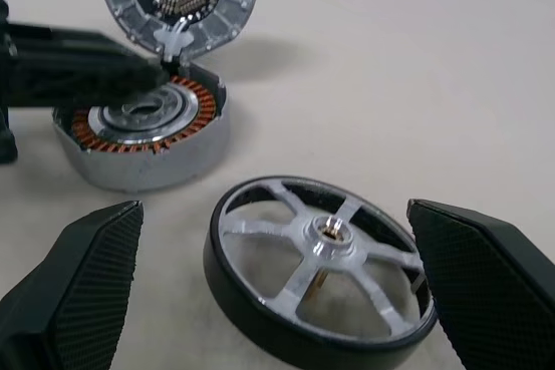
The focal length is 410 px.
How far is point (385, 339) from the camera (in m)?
0.118
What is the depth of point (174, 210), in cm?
19.2
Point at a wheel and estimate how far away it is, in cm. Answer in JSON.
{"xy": [339, 236], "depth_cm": 14.6}
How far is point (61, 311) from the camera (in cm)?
6.1
